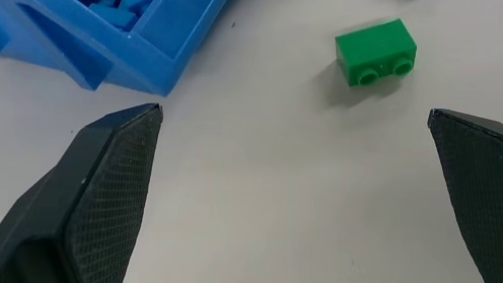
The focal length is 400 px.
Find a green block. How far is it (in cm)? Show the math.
Pixel: (372, 53)
Edge pixels: (340, 64), (415, 43)
Apparent size = sqrt((415 - 340)^2 + (64 - 43)^2) = 78 px
Physical size ≈ 3.4 cm
Depth = focal length * physical size / apparent size = 400 * 3.4 / 78 = 17.4 cm
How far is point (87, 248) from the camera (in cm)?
6.2
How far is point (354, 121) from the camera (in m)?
0.176
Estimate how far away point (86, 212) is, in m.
0.062
